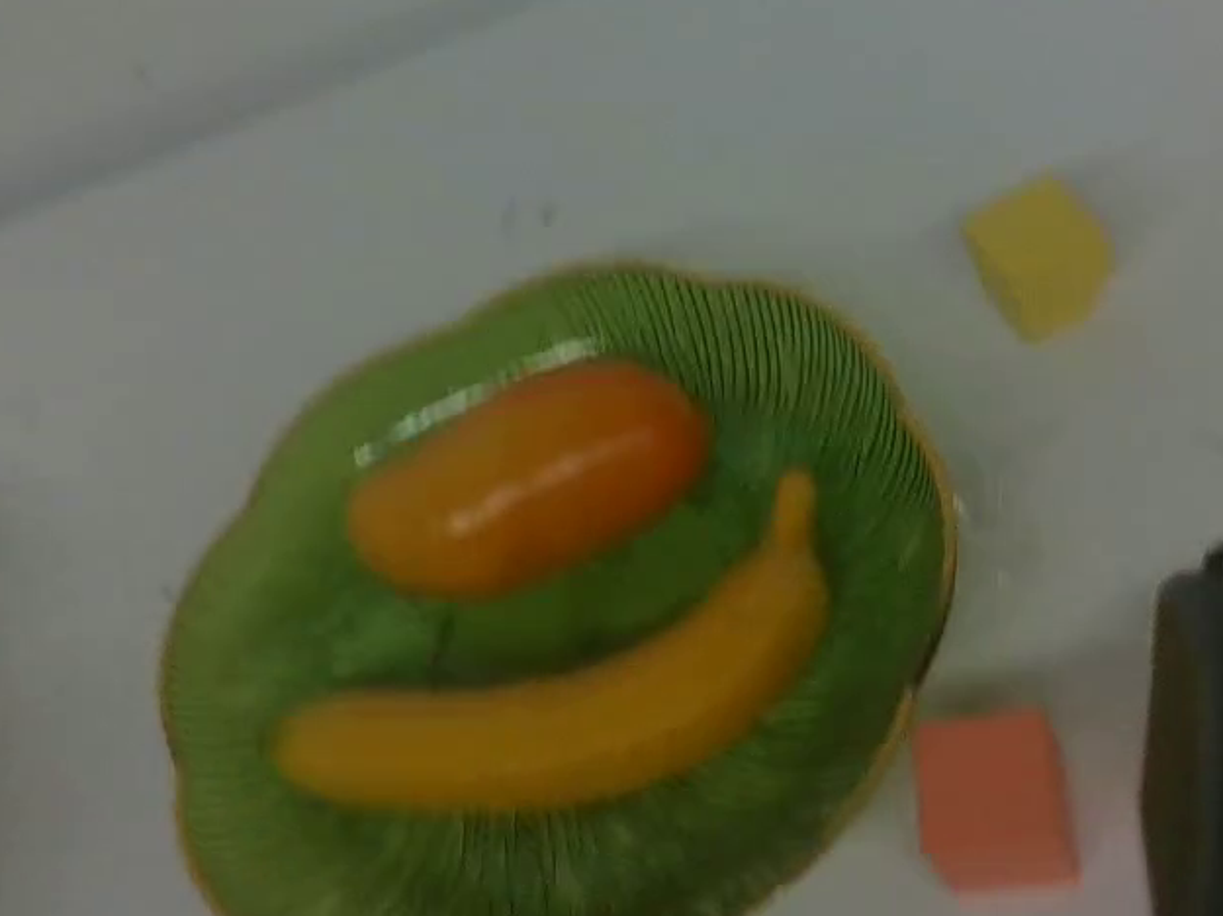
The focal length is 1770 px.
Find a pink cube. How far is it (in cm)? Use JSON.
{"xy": [985, 758], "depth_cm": 44.8}
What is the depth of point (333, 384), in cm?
60.4
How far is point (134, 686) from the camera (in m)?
0.602
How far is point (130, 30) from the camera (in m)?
0.733
